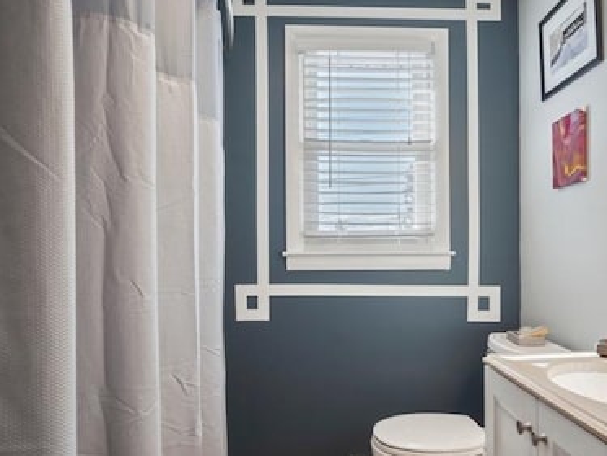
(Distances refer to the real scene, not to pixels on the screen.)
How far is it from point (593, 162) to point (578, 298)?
1.69ft

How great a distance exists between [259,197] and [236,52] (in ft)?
2.28

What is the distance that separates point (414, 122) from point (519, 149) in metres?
0.54

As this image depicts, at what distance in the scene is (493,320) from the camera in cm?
200

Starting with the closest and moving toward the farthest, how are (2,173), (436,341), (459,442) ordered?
(2,173), (459,442), (436,341)

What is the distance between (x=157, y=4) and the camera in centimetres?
105

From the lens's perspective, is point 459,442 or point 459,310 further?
point 459,310

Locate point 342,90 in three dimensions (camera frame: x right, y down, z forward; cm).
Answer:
(20, -66, 215)

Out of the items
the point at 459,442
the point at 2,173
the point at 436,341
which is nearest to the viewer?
the point at 2,173

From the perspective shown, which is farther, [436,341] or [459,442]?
[436,341]

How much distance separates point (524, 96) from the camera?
6.66 ft

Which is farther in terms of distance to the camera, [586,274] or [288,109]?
[288,109]

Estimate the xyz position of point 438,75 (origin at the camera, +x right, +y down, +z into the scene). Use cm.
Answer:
(67, -73, 212)

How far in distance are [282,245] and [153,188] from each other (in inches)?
50.6

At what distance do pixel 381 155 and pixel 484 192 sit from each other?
1.76 feet

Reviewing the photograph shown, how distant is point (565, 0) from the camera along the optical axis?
1.68 metres

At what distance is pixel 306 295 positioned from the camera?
2068 millimetres

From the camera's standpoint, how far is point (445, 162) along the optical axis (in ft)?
6.82

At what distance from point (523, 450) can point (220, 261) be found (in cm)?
109

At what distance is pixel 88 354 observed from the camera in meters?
0.81

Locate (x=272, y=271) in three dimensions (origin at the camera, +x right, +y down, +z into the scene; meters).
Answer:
(-0.14, 0.21, 2.09)

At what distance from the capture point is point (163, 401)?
3.18 ft

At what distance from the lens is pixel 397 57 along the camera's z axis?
2.14m
